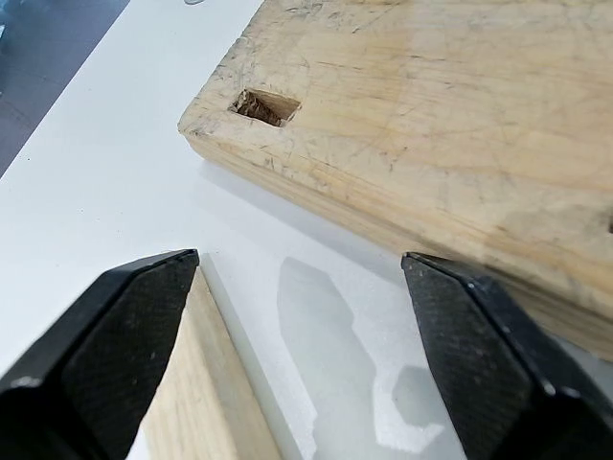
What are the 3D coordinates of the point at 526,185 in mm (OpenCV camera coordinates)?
(61, -17, 81)

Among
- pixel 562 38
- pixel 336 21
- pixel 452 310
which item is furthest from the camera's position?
pixel 336 21

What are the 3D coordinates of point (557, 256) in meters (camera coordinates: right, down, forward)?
(0.063, 0.003, 0.073)

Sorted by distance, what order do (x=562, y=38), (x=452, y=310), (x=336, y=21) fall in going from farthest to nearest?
(x=336, y=21), (x=562, y=38), (x=452, y=310)

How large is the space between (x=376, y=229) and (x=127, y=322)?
80mm

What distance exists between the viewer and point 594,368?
0.260 feet

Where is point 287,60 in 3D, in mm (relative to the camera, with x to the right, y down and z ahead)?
(-9, -86, 137)

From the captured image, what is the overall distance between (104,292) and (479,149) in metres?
0.108

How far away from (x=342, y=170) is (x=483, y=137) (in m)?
0.045

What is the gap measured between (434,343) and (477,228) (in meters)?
0.035

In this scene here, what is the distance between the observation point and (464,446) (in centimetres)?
6.4

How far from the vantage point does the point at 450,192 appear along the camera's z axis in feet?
0.291

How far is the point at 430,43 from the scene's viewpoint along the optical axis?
0.371 ft

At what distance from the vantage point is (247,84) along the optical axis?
0.470 feet

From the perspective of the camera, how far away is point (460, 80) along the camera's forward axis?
102 millimetres

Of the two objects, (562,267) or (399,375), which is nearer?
(562,267)

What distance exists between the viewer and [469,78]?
101 mm

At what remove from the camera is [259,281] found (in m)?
0.136

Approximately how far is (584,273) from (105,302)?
10.9 centimetres

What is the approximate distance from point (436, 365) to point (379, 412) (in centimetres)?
3.8

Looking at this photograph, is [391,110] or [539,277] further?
[391,110]

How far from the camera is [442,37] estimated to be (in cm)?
11.2
